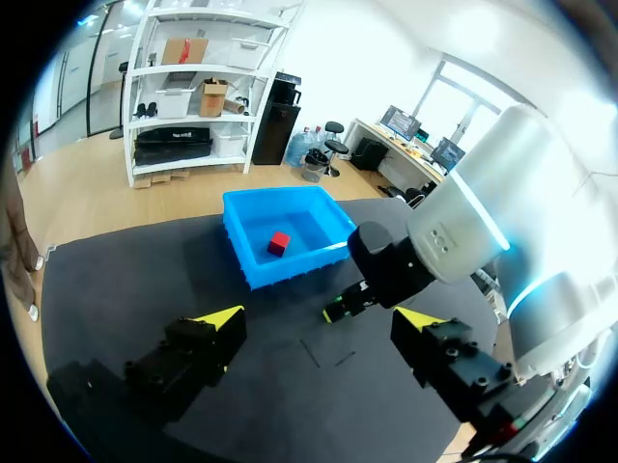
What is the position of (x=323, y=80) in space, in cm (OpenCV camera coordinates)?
(6.5, -173.7, 178.5)

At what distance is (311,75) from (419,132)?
1.974m

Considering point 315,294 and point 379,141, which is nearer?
point 315,294

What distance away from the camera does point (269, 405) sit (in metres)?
0.189

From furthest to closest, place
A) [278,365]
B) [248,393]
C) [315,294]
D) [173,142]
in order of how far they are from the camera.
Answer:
1. [173,142]
2. [315,294]
3. [278,365]
4. [248,393]

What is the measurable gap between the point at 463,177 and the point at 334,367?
29.5 cm

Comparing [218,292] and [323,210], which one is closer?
[218,292]

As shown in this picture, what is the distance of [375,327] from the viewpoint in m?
0.335

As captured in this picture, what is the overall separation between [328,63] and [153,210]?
2.224 m

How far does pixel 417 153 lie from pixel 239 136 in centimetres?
212.0

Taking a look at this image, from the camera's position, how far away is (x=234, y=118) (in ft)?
4.208

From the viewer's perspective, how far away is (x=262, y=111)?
1.397 metres

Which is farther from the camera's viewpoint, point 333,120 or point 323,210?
point 333,120

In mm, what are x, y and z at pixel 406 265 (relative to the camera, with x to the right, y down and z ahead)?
(93, 32, 199)

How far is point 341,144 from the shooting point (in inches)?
89.83

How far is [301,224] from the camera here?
0.450m

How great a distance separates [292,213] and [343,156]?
2.664 metres

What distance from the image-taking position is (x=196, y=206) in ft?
4.193

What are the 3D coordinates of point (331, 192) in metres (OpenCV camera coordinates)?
(0.143, -0.461, 2.120)

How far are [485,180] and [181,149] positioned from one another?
5.885 feet

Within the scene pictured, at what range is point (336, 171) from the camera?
8.154ft

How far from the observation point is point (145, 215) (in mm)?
1034

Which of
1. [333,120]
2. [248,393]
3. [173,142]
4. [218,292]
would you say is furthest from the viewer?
[333,120]
